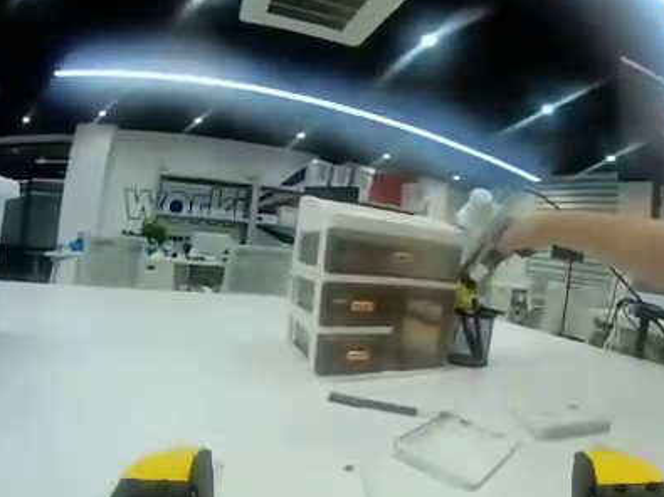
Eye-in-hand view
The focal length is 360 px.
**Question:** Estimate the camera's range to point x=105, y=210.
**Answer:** Approx. 4.56 metres

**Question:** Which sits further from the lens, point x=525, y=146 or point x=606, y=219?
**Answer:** Point x=525, y=146

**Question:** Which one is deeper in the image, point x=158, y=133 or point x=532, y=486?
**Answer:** Point x=158, y=133

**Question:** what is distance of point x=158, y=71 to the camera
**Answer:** Approx. 3.13 metres

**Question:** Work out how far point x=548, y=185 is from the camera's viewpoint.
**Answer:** Approx. 4.56 metres

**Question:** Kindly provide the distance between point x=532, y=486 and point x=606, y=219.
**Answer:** Approx. 0.37 metres

